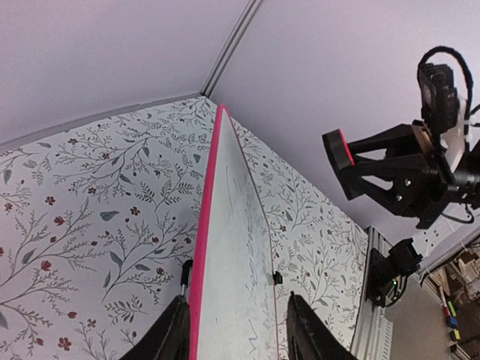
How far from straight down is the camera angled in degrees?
55
